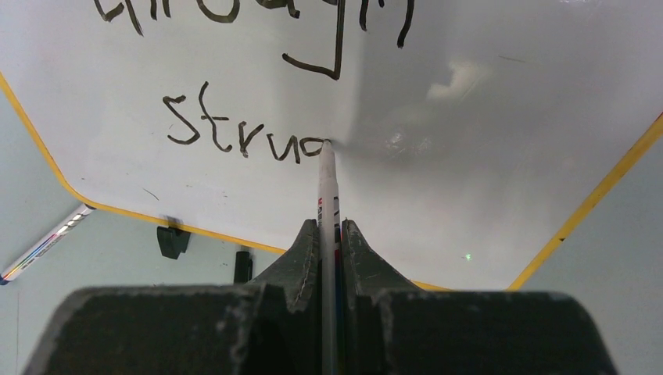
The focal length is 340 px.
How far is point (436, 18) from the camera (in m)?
0.132
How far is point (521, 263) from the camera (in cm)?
21.1
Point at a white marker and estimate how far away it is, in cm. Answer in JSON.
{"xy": [327, 191], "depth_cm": 14.7}
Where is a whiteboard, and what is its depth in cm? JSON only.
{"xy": [484, 101], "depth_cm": 15.0}
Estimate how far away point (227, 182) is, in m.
0.221
